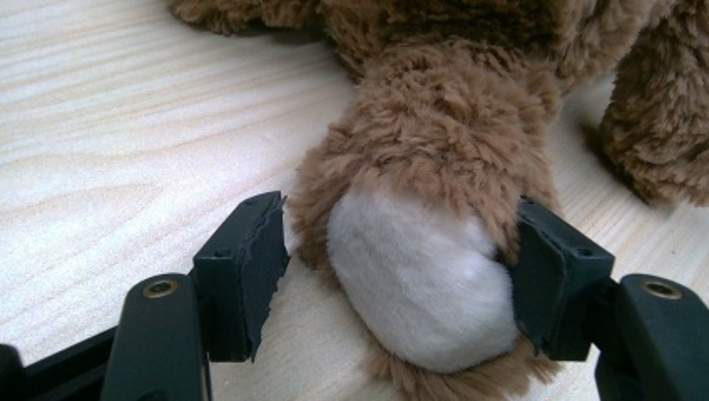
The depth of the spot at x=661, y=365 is 5 cm.
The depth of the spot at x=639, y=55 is 14 cm.
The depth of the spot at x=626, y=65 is 14 cm.
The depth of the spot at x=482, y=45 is 11 cm.
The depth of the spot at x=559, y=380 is 11 cm.
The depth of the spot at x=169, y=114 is 13 cm.
